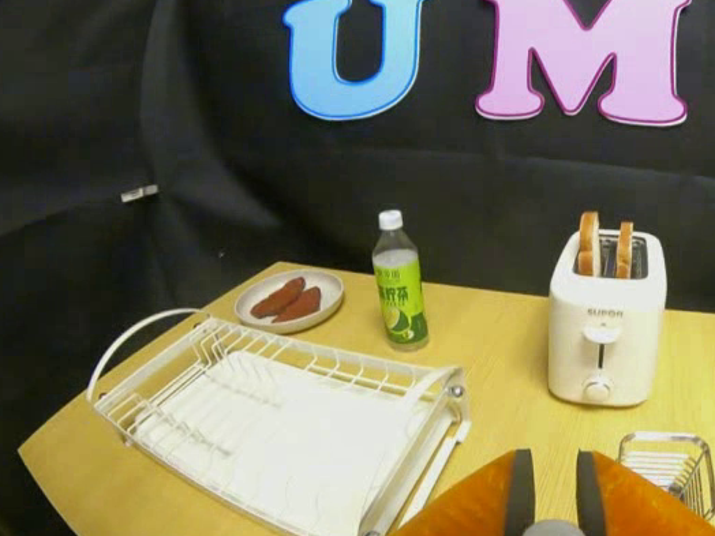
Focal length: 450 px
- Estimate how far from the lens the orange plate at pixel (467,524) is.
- 3.6 in
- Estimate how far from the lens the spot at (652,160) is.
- 22.4 in
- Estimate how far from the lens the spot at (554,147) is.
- 25.1 in
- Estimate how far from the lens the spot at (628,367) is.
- 15.2 in
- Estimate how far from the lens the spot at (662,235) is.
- 24.2 in
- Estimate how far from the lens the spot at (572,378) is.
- 16.9 in
